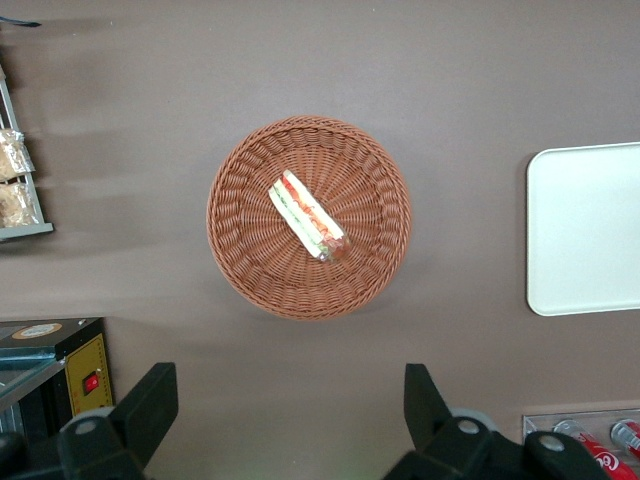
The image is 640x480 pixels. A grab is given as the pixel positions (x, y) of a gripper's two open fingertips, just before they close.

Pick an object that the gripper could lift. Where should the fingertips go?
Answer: [[296, 243], [334, 210]]

